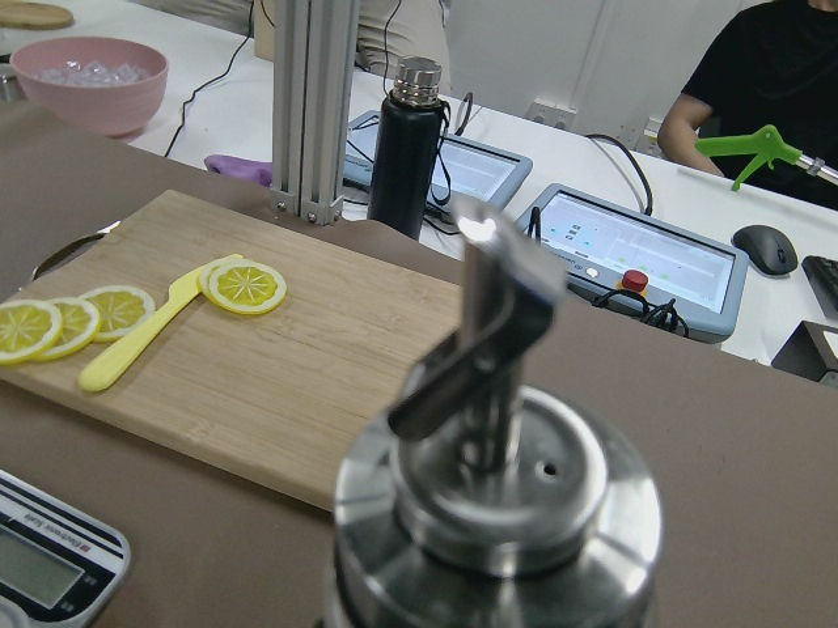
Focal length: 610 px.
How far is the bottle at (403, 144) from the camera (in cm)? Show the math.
Physical size ≈ 6.7 cm
Endpoints: (377, 140), (436, 151)
Size in the image = √((436 − 377)² + (151 − 140)²) = 60 px
Distance from the camera = focal length × physical size / size in the image = 610 × 6.7 / 60 = 68.1 cm
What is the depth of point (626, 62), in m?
2.159
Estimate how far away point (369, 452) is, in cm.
18.5
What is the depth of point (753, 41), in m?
1.319
